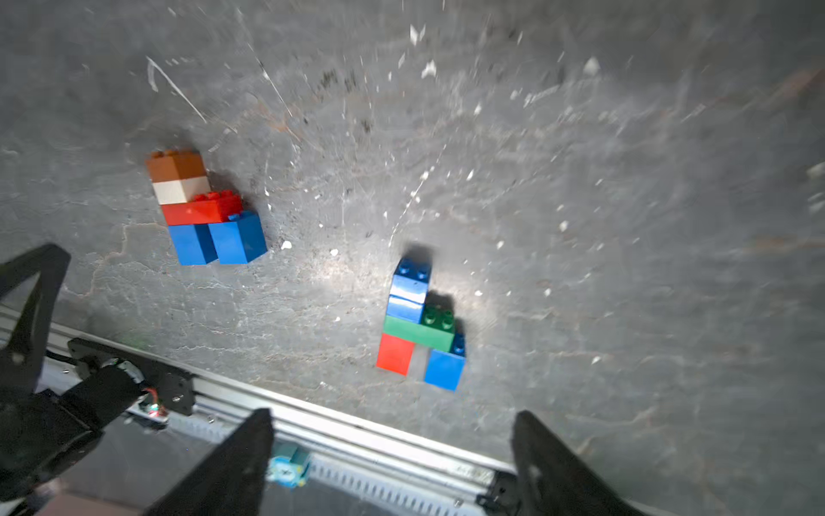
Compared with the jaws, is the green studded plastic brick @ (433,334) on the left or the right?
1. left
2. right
2.
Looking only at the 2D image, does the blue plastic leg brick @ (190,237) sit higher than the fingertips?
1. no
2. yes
2.
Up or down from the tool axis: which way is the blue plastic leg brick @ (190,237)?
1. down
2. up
1.
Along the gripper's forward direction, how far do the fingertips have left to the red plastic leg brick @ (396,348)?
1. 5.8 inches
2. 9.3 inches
1.
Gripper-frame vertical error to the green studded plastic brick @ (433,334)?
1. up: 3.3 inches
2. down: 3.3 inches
2.
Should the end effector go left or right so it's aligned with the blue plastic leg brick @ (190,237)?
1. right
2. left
2.
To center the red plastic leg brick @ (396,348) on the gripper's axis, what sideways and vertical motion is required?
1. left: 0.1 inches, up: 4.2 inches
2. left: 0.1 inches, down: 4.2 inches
2.
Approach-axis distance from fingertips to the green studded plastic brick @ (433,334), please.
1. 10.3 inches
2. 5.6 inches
2.
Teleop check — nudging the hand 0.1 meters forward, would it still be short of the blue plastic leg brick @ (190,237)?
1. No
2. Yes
2.
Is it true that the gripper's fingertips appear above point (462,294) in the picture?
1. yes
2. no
2.
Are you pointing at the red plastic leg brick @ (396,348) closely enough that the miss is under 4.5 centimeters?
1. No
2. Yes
1.
